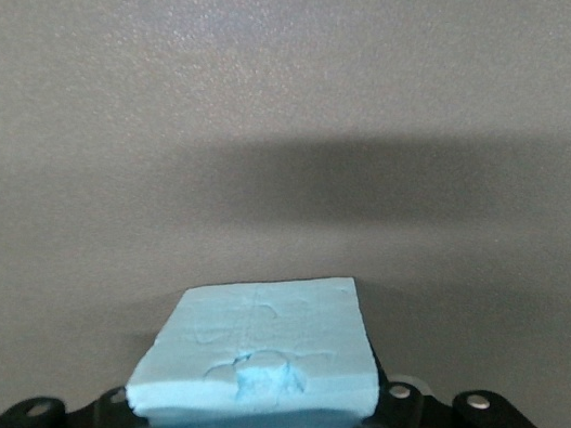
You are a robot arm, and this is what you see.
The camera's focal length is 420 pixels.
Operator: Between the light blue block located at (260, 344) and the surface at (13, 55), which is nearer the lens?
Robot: The light blue block located at (260, 344).
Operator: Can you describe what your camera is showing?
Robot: A worn light blue foam-like block sits at the bottom edge between black parts with metal fasteners, in front of a plain grey surface with a dark shadow across it.
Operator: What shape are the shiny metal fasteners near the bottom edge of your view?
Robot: Round
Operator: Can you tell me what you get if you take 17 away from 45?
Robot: 28
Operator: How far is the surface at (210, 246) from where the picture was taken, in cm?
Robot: 15 cm.
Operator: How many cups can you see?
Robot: None
